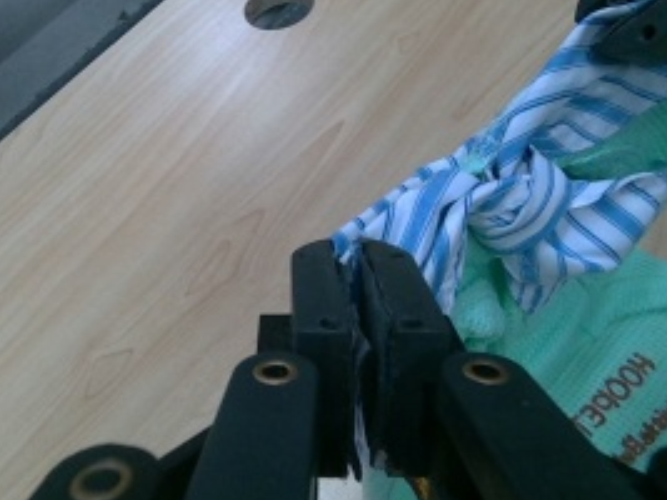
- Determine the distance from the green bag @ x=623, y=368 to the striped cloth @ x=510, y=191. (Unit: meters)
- 0.161 meters
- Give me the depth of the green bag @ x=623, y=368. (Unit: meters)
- 0.227 meters
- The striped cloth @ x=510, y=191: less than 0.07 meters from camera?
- No
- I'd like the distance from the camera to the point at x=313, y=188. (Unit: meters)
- 0.291 meters
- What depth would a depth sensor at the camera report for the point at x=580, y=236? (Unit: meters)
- 0.121 meters
